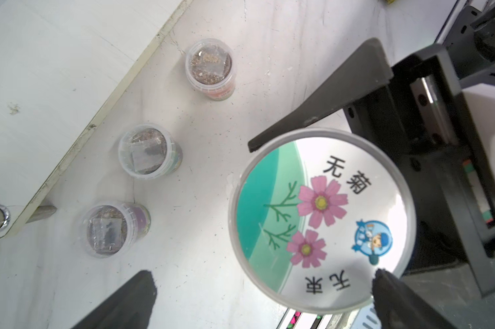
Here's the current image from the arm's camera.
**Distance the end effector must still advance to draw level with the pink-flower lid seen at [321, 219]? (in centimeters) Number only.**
1.6

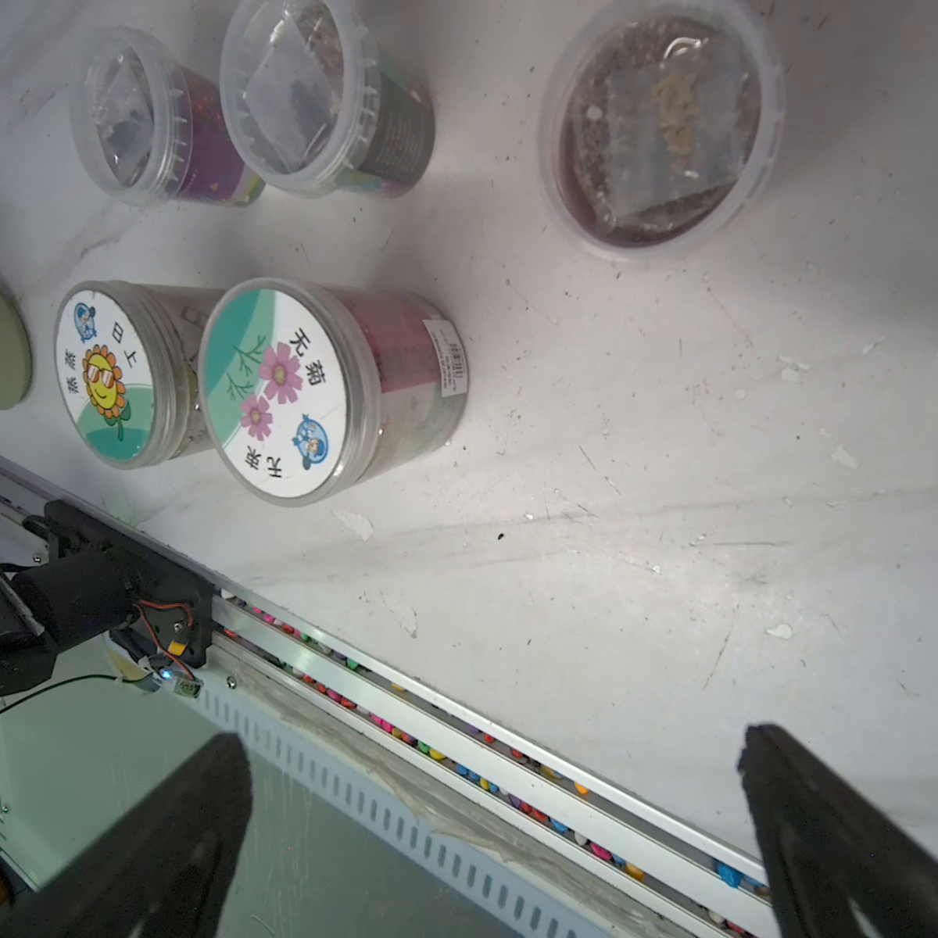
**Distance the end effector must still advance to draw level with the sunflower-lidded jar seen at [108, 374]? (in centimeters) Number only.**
17.5

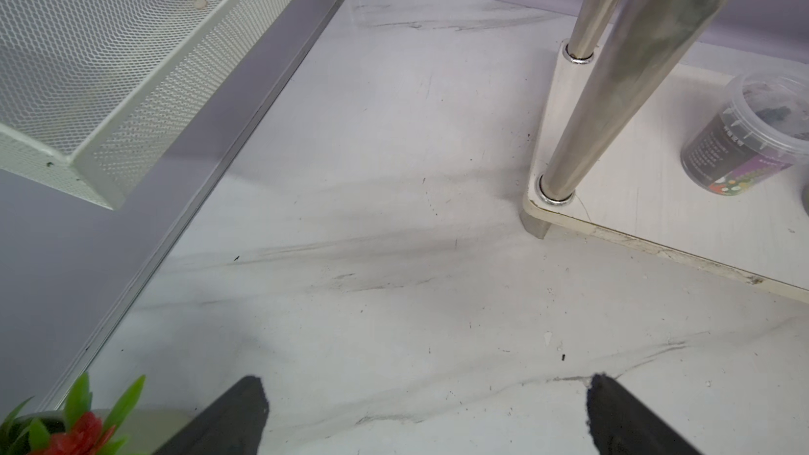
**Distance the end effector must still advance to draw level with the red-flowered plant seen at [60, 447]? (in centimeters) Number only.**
2.3

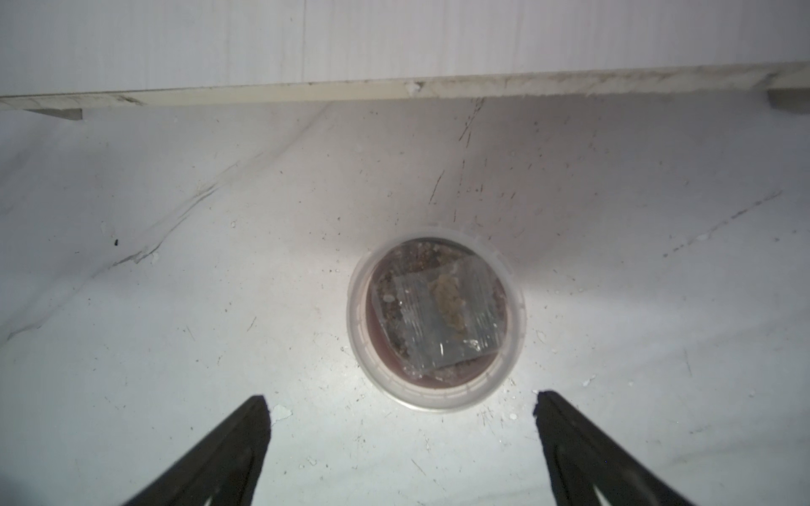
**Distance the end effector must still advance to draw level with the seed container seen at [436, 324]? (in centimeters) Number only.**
2.6

